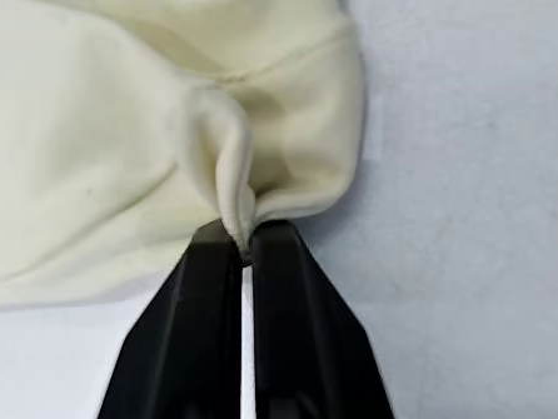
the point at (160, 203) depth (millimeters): 100
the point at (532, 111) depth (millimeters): 82
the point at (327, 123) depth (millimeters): 84
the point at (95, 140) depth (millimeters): 109
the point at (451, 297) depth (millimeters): 84
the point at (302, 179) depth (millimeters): 86
